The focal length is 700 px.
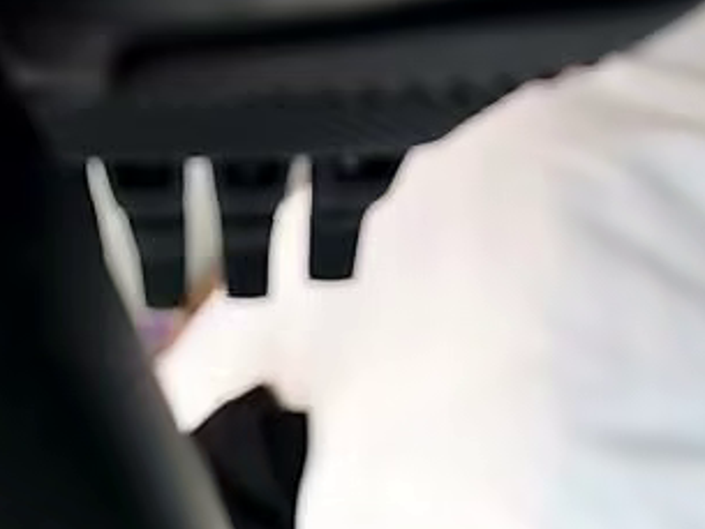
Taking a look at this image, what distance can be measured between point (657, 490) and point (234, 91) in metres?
0.237

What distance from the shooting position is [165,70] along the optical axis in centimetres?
7.2

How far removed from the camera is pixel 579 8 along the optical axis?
0.248 ft

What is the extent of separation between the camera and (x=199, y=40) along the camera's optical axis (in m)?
0.070

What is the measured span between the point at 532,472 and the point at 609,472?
3.2 cm

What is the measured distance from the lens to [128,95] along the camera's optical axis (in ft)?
0.250

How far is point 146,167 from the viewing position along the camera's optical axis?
5.18 inches

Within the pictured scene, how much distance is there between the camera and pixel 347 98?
0.085 metres

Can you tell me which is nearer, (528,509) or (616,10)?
(616,10)

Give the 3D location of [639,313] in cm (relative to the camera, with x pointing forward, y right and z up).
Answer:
(28.6, 10.7, -1.9)

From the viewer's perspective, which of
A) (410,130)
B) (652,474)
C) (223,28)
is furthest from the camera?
(652,474)

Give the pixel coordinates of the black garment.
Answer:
[253,467]

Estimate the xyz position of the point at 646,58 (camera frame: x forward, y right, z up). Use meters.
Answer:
(0.338, 0.126, 0.089)

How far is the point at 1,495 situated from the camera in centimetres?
7.2

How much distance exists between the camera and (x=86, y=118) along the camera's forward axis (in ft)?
0.271

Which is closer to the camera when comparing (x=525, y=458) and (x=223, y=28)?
(x=223, y=28)

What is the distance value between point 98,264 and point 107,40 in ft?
0.085

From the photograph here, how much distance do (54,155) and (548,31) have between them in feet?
0.180
